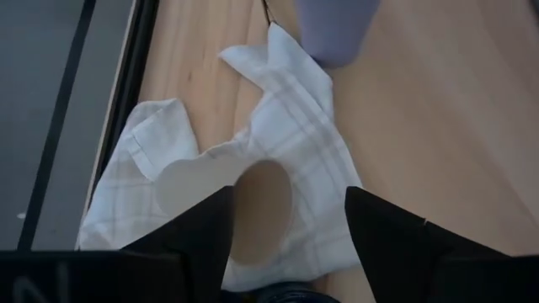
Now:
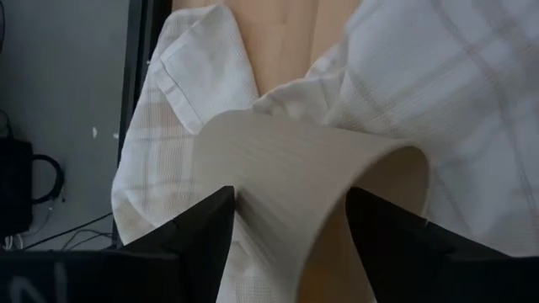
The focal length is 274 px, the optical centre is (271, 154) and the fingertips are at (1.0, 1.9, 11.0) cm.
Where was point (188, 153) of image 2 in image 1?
[146, 195]
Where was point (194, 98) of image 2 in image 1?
[153, 158]
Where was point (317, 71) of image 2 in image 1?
[237, 139]
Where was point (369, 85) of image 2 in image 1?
[261, 143]
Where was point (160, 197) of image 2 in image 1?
[126, 226]
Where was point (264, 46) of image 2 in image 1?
[204, 126]
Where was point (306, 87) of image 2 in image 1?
[231, 146]
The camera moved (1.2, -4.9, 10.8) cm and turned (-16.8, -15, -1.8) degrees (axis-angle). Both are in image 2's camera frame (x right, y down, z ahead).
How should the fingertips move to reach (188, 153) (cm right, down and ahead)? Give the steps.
Match in image 1: (146, 195)
Lens distortion: small
With the camera's turn undone = (146, 195) rotated by (16.8, 15, 1.8) degrees = (225, 111)
Parallax in y = 111 - 153 = -42 px
Pixels from centre = 111 - 154 = -43 px
Depth = (focal length * move down - pixels from centre * move ahead) / parallax = (274 * (-4.9) - (-43) * 10.8) / (-42) = (-1342.6 - (-464.4)) / (-42) = -878.2 / (-42) = 20.9 cm
Right of the camera = (x - centre x) * depth / focal length = (188 - 271) * 20.9 / 274 = -6.3 cm
Down from the camera = (y - centre y) * depth / focal length = (153 - 154) * 20.9 / 274 = -0.1 cm
Offset = (right, down, depth) - fingertips = (-6.3, -0.1, 20.9) - (1.0, 1.9, 11.0) = (-7.3, -2.0, 9.9) cm
Between the fingers? no
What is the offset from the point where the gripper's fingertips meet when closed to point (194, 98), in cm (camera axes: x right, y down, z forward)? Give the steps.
Match in image 1: (153, 158)
Lens distortion: small
With the camera's turn undone = (153, 158) rotated by (16.8, 15, 1.8) degrees = (230, 75)
Parallax in x = 230 - 194 = 36 px
Pixels from centre = 230 - 271 = -41 px
Depth = (focal length * move right - pixels from centre * move ahead) / parallax = (274 * 1.2 - (-41) * 10.8) / 36 = (328.8 - (-442.8)) / 36 = 771.6 / 36 = 21.4 cm
Right of the camera = (x - centre x) * depth / focal length = (194 - 271) * 21.4 / 274 = -6.0 cm
Down from the camera = (y - centre y) * depth / focal length = (98 - 154) * 21.4 / 274 = -4.4 cm
Offset = (right, down, depth) - fingertips = (-6.0, -4.4, 21.4) - (1.0, 1.9, 11.0) = (-7.0, -6.3, 10.4) cm
Between the fingers? no
